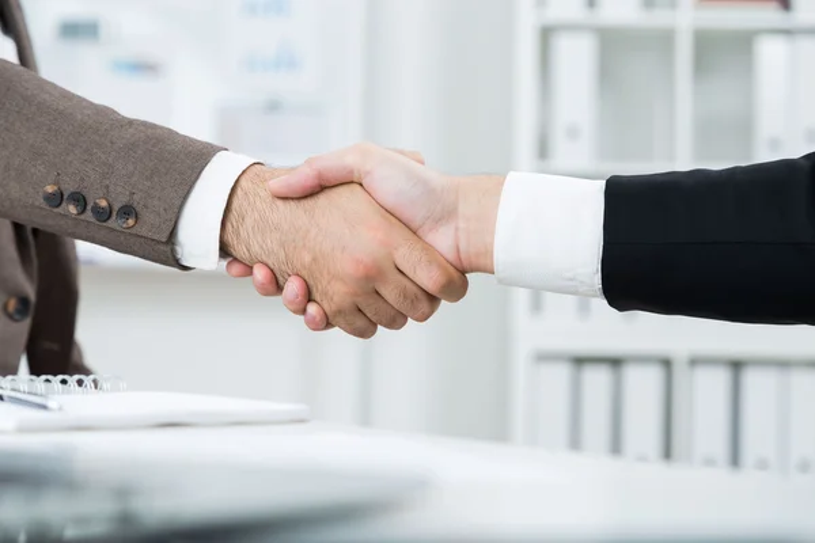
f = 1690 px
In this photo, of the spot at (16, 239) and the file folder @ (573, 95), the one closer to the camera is the spot at (16, 239).
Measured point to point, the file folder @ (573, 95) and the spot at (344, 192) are 1.49 m apart.
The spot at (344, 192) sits 2.55 m from the camera.
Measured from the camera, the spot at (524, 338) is 3.97 m away.
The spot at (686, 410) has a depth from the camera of 3.95 m.
